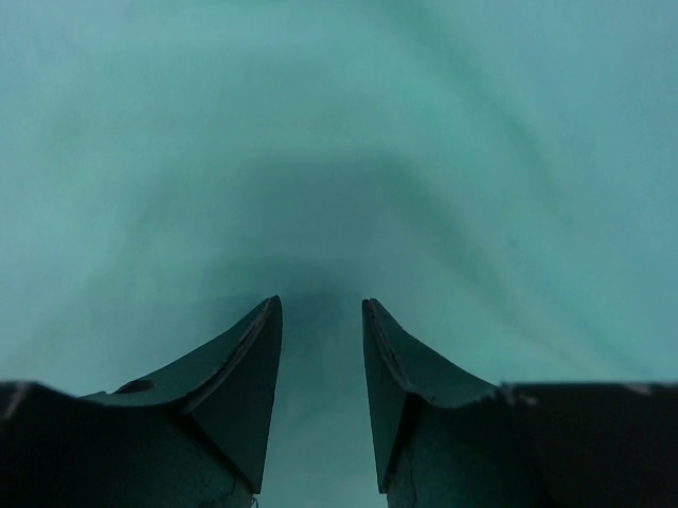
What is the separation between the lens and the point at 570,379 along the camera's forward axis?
0.189 metres

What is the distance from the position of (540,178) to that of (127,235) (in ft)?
0.528

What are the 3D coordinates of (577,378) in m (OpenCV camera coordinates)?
(0.112, 0.057, 0.190)

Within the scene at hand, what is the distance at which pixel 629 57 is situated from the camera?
6.81 inches

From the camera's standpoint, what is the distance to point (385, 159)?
0.157m

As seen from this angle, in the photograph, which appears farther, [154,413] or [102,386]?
[102,386]

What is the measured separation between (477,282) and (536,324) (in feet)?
0.119

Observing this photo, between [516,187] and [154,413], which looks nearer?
[154,413]

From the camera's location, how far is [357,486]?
0.174 meters

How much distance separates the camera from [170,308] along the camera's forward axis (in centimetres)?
14.8

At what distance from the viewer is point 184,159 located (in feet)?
0.468

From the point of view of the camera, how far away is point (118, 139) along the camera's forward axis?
137 millimetres

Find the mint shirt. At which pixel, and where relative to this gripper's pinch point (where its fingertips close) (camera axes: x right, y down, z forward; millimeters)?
(339, 127), offset (6, -63, 2)

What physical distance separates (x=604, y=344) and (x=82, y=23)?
24.2 centimetres

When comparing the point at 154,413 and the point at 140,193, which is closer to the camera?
the point at 154,413

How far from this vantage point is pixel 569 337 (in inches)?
7.30

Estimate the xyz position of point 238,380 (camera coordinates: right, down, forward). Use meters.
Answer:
(-0.020, 0.026, 0.085)

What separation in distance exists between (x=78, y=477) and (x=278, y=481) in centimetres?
14.5
